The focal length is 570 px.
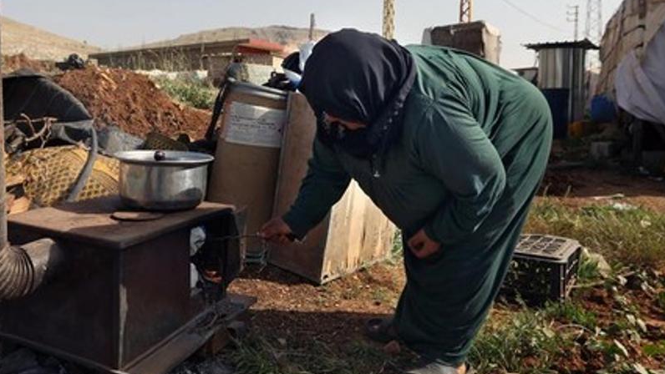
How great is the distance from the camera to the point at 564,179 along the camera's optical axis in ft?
26.2

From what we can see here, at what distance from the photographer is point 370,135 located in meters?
2.07

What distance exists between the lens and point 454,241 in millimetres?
2227

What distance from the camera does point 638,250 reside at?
13.3ft

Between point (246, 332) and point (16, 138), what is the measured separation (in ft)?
7.84

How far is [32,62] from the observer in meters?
9.80

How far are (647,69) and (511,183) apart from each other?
8.28m

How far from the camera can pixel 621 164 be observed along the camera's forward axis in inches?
375

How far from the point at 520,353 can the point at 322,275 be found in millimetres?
1198

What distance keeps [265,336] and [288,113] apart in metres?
1.37

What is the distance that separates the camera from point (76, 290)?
203 cm

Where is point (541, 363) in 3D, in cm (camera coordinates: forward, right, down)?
(264, 91, 77)

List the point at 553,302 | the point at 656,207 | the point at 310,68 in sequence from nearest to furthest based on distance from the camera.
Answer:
the point at 310,68 < the point at 553,302 < the point at 656,207

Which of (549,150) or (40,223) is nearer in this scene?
(40,223)

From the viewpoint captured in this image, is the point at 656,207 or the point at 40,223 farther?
the point at 656,207

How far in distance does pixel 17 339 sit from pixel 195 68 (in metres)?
11.8

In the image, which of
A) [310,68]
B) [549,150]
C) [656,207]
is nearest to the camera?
[310,68]

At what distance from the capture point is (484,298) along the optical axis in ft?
8.14

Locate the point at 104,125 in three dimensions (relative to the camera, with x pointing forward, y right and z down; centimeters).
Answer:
(499, -206, -55)

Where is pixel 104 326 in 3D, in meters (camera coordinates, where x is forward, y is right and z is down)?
(2.00, -0.82, 0.50)

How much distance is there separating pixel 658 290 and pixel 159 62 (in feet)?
38.7

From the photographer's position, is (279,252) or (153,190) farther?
(279,252)

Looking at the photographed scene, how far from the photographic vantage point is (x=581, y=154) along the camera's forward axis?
10.5 metres
